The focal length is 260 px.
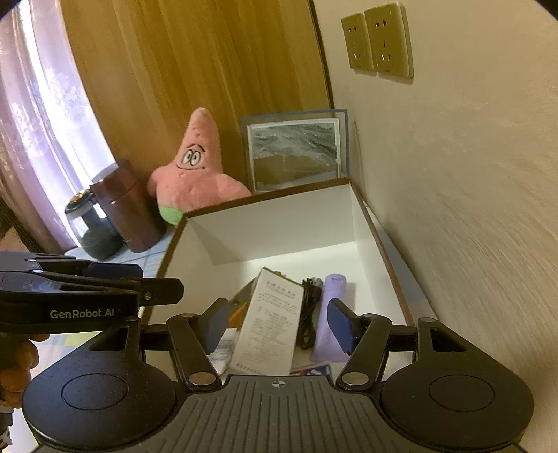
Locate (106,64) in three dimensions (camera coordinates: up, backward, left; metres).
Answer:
(0.368, -0.358, 0.355)

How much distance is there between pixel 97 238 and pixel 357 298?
572mm

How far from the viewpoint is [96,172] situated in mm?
1297

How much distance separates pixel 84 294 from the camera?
0.092 meters

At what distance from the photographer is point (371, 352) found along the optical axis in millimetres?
69

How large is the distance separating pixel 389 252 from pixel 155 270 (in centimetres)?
42.9

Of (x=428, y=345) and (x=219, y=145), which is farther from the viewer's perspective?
(x=219, y=145)

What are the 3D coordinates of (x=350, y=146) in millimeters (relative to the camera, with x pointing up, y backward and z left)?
(189, -480, -144)

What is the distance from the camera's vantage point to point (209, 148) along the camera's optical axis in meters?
0.465

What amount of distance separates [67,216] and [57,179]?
4.291 ft

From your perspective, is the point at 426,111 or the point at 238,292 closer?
the point at 426,111

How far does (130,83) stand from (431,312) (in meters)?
0.660

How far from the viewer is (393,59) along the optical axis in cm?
21.2

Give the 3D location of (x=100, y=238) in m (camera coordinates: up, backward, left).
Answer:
(0.008, -0.516, 0.418)

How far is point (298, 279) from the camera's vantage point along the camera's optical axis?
0.377 meters

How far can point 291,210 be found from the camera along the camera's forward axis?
365 mm

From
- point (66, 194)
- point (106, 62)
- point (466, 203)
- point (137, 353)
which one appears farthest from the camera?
point (66, 194)

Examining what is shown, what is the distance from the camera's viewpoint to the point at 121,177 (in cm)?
45.0

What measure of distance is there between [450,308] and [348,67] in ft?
1.257

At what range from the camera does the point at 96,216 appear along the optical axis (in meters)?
0.512

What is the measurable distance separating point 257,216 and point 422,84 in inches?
10.75

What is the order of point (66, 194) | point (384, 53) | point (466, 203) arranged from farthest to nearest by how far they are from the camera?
1. point (66, 194)
2. point (384, 53)
3. point (466, 203)

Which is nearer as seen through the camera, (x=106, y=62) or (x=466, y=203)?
(x=466, y=203)
